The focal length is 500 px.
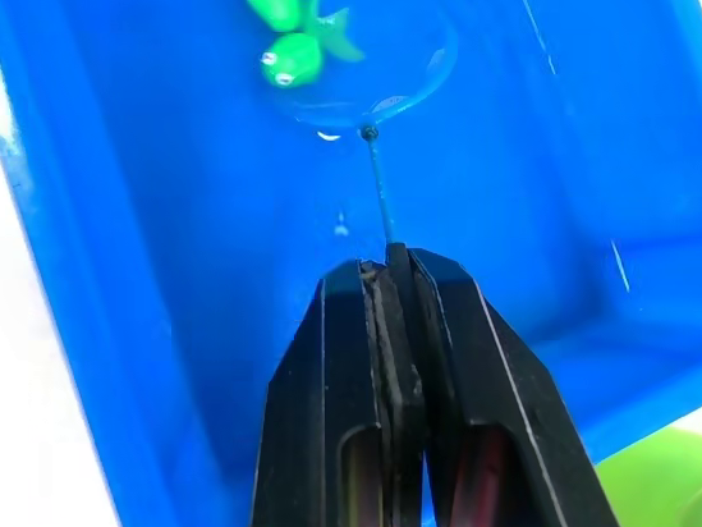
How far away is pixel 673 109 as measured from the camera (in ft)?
0.54

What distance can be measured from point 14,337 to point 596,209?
0.21 m

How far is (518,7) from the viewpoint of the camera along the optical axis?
201 millimetres

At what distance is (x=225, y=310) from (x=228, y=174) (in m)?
0.04

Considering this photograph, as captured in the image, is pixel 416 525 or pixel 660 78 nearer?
pixel 416 525

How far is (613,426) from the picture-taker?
0.13 meters

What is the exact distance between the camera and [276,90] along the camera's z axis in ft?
0.55

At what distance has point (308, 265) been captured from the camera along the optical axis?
0.551ft

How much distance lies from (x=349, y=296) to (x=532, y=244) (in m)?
0.14

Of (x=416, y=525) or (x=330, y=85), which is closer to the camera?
(x=416, y=525)

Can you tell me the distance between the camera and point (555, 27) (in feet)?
0.62

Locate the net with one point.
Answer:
(388, 86)

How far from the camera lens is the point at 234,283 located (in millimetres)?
161

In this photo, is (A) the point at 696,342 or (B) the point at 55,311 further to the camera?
(A) the point at 696,342

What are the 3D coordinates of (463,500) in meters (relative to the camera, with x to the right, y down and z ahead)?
(0.014, 0.029, 0.061)

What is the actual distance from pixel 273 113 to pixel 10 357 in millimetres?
114

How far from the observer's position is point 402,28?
0.19m

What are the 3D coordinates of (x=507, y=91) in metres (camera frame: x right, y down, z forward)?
(0.064, -0.070, 0.201)
